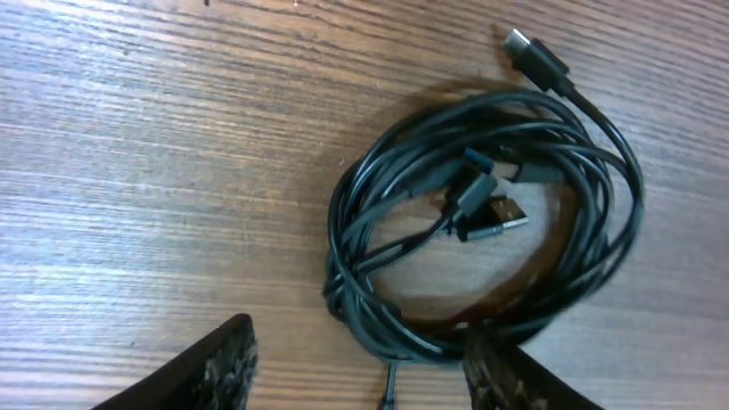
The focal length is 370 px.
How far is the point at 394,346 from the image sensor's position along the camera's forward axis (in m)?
0.154

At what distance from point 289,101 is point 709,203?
0.635ft

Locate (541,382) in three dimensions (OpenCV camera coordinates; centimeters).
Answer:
(3.0, 3.0, 6.3)

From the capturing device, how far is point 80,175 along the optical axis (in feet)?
0.394

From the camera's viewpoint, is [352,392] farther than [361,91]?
Yes

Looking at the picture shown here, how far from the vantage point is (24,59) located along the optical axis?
0.347 feet

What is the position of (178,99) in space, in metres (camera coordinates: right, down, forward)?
(-0.059, -0.034, 0.117)

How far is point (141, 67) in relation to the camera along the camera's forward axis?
0.112 m

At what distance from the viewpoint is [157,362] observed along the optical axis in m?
0.153

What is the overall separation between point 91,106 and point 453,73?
0.385 ft

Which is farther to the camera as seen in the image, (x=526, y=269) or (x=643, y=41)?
(x=526, y=269)

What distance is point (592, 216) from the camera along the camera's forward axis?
150 millimetres

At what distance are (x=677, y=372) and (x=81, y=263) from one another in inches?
12.12

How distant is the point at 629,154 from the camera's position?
138 millimetres

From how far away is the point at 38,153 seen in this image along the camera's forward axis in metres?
0.116

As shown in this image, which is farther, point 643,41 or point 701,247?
point 701,247

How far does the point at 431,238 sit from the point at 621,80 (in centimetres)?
9.4

